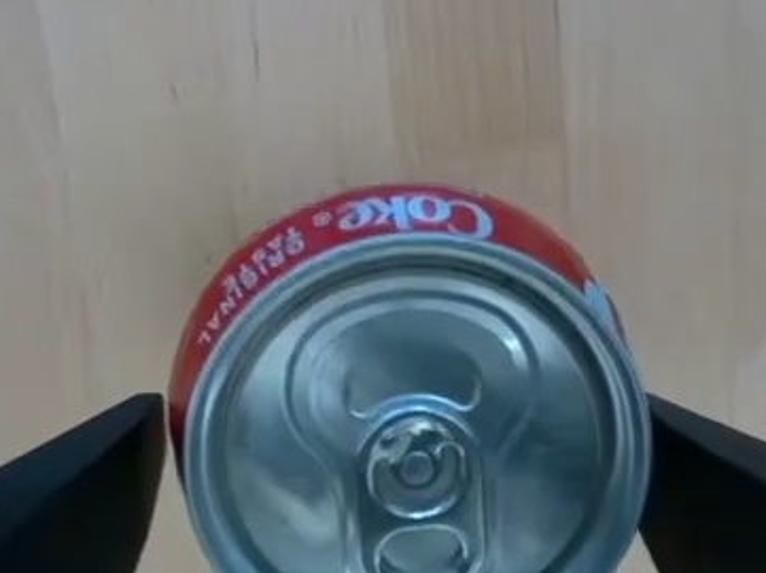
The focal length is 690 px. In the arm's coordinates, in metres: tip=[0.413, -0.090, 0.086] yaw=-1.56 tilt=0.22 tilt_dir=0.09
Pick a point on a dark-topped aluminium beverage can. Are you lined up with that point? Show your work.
Dark-topped aluminium beverage can: at (412, 431)
Going straight down, the gripper lands at: (381, 422)
Offset right in the picture ~ 0.003 m
Offset up in the picture ~ 0.005 m
Picture right, in the arm's axes = (cos(yaw), sin(yaw)) = (cos(-1.56), sin(-1.56)) = (0.011, -1.000)
Picture up, in the arm's axes = (-sin(yaw), cos(yaw)) = (1.000, 0.011)
Move = offset right * picture right + offset up * picture up = 0.003 * (0.011, -1.000) + 0.005 * (1.000, 0.011) = (0.005, -0.003) m
Goal = tip + move = (0.413, -0.090) + (0.005, -0.003) = (0.418, -0.093) m
Distance to move = sqrt(0.005**2 + (-0.003)**2) = 0.006 m
Lined up (within 0.02 m)? 0.006 < 0.02, so yes
